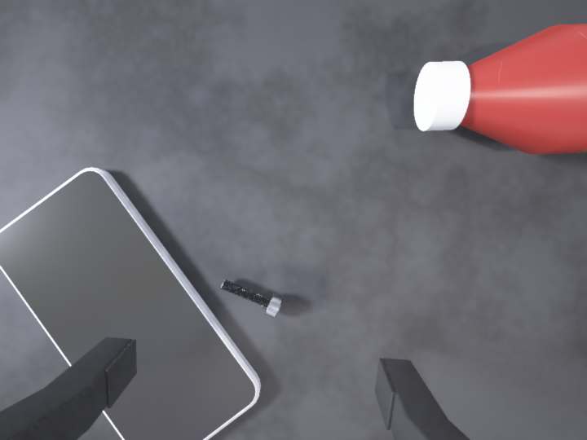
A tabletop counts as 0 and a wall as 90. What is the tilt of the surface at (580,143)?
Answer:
70 degrees.
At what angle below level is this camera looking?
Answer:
88 degrees.
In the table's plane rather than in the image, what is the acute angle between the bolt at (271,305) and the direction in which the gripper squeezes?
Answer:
19 degrees.
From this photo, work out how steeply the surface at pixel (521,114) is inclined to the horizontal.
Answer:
50 degrees.
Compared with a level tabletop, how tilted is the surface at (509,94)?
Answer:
31 degrees.
